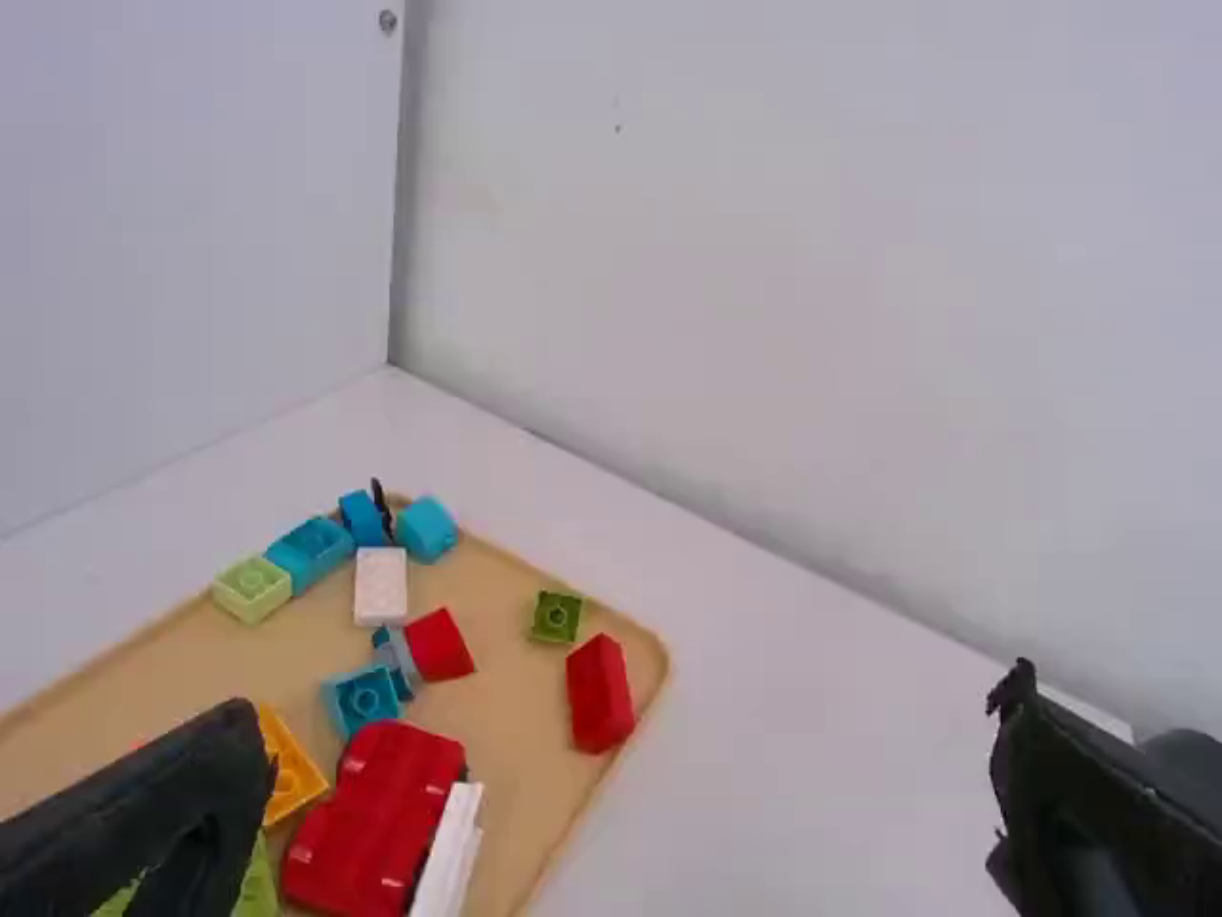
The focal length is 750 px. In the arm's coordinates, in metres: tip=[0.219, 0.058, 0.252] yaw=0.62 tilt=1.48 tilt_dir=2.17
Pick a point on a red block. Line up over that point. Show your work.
Red block: at (600, 696)
Where the gripper would land: below the picture
Error right in the picture: about 0.047 m
Error up in the picture: about 0.238 m
Picture right, in the arm's axes = (cos(yaw), sin(yaw)) = (cos(0.62), sin(0.62)) = (0.814, 0.581)
Picture up, in the arm's axes = (-sin(yaw), cos(yaw)) = (-0.581, 0.814)
Move = error right * picture right + error up * picture up = 0.047 * (0.814, 0.581) + 0.238 * (-0.581, 0.814) = (-0.100, 0.221) m
Goal = tip + move = (0.219, 0.058) + (-0.100, 0.221) = (0.119, 0.279) m
Length of the move = sqrt((-0.100)^2 + 0.221^2) = 0.243 m
Lined up before the move (within 0.02 m)? 0.243 >= 0.02, so no
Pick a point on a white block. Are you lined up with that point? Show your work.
White block: at (382, 587)
Where the gripper would land: below the picture
Error right in the picture: about -0.098 m
Error up in the picture: about 0.311 m
Picture right, in the arm's axes = (cos(yaw), sin(yaw)) = (cos(0.62), sin(0.62)) = (0.814, 0.581)
Picture up, in the arm's axes = (-sin(yaw), cos(yaw)) = (-0.581, 0.814)
Move = error right * picture right + error up * picture up = -0.098 * (0.814, 0.581) + 0.311 * (-0.581, 0.814) = (-0.260, 0.196) m
Goal = tip + move = (0.219, 0.058) + (-0.260, 0.196) = (-0.041, 0.254) m
Length of the move = sqrt((-0.260)^2 + 0.196^2) = 0.326 m
Lined up (within 0.02 m)? 0.326 >= 0.02, so no
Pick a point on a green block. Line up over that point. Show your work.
Green block: at (554, 614)
Where the gripper would land: below the picture
Error right in the picture: about 0.016 m
Error up in the picture: about 0.309 m
Picture right, in the arm's axes = (cos(yaw), sin(yaw)) = (cos(0.62), sin(0.62)) = (0.814, 0.581)
Picture up, in the arm's axes = (-sin(yaw), cos(yaw)) = (-0.581, 0.814)
Move = error right * picture right + error up * picture up = 0.016 * (0.814, 0.581) + 0.309 * (-0.581, 0.814) = (-0.167, 0.261) m
Goal = tip + move = (0.219, 0.058) + (-0.167, 0.261) = (0.052, 0.319) m
Length of the move = sqrt((-0.167)^2 + 0.261^2) = 0.310 m
Lined up before the move (within 0.02 m)? 0.310 >= 0.02, so no
